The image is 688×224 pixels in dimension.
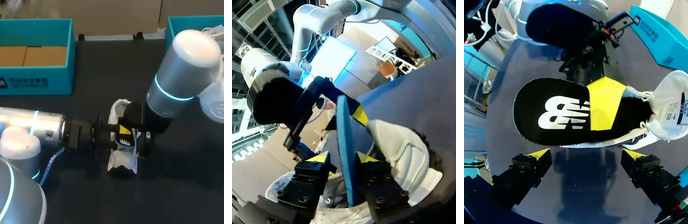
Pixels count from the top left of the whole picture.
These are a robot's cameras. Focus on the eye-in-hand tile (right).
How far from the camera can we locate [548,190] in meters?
0.175

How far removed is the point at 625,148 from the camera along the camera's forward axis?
0.613ft

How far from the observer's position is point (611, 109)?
3.00 inches

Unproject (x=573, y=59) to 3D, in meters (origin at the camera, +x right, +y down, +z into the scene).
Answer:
(-0.004, -0.068, 0.114)

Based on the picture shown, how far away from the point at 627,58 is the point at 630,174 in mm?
314

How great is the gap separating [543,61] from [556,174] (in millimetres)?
316

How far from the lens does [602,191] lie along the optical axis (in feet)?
0.540

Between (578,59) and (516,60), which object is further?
(516,60)

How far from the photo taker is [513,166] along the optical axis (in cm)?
5.8

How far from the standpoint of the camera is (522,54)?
0.302 meters

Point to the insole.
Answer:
(571,112)

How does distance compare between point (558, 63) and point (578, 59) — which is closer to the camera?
point (578, 59)

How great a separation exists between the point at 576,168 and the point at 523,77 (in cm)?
29.1

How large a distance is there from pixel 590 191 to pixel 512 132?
24.3 cm

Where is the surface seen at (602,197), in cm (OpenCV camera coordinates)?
(5.4, 20.0, 16.0)

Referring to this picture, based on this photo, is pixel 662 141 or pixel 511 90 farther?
pixel 511 90

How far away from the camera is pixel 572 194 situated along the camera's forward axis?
0.169 meters

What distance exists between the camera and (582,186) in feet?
0.570
